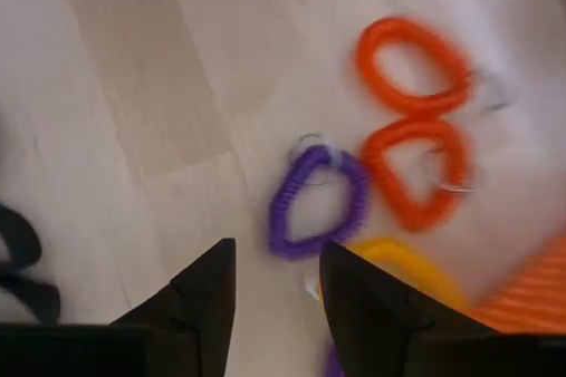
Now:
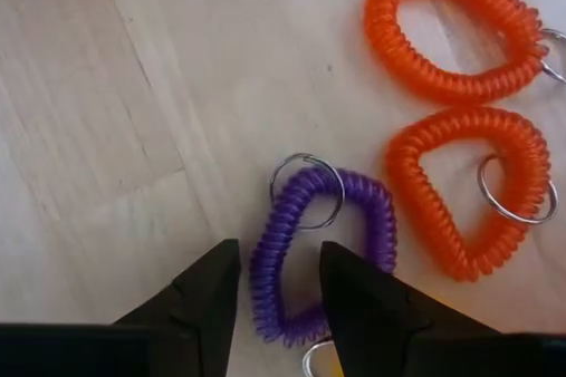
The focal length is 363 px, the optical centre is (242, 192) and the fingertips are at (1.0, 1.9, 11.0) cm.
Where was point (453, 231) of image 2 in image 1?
[411, 200]
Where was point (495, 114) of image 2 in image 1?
[439, 123]
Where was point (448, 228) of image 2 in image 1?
[407, 197]
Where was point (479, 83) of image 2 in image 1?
[428, 102]
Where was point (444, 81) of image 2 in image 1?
[406, 100]
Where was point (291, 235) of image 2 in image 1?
[299, 189]
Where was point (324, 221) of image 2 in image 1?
[323, 181]
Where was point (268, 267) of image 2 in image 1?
[281, 209]
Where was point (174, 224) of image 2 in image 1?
[224, 185]
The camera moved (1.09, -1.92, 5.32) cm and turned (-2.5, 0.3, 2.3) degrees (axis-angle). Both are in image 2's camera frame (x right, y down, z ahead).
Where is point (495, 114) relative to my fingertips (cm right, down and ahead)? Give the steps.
In image 1: (439, 123)
Lens distortion: small
Corrected for the turn = (439, 123) rotated by (2.5, -0.3, -2.3) degrees = (435, 99)
Shift in x = 435 − 495 = -60 px
Pixels from centre = 435 − 242 = 193 px
Depth = (focal length × move right − pixels from centre × move ahead) ÷ shift = (363 × 1.09 − 193 × 5.32) ÷ (-60) = (395.67 − 1026.76) ÷ (-60) = -631.09 ÷ (-60) = 10.5 cm
Right of the camera = (x − centre x) × depth ÷ focal length = (495 − 242) × 10.5 ÷ 363 = 7.3 cm
Down from the camera = (y − centre y) × depth ÷ focal length = (114 − 192) × 10.5 ÷ 363 = -2.3 cm
Offset = (right, down, depth) − fingertips = (7.3, -2.3, 10.5) − (1.0, 1.9, 11.0) = (6.3, -4.2, -0.5) cm
Between the fingers? no
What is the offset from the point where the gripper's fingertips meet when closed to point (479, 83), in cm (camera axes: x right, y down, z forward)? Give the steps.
In image 1: (428, 102)
Lens distortion: small
Corrected for the turn = (428, 102) rotated by (2.5, -0.3, -2.3) degrees = (424, 78)
Shift in x = 424 − 479 = -55 px
Pixels from centre = 424 − 242 = 182 px
Depth = (focal length × move right − pixels from centre × move ahead) ÷ shift = (363 × 1.09 − 182 × 5.32) ÷ (-55) = (395.67 − 968.24) ÷ (-55) = -572.57 ÷ (-55) = 10.4 cm
Right of the camera = (x − centre x) × depth ÷ focal length = (479 − 242) × 10.4 ÷ 363 = 6.8 cm
Down from the camera = (y − centre y) × depth ÷ focal length = (83 − 192) × 10.4 ÷ 363 = -3.1 cm
Offset = (right, down, depth) − fingertips = (6.8, -3.1, 10.4) − (1.0, 1.9, 11.0) = (5.8, -5.0, -0.6) cm
Between the fingers? no
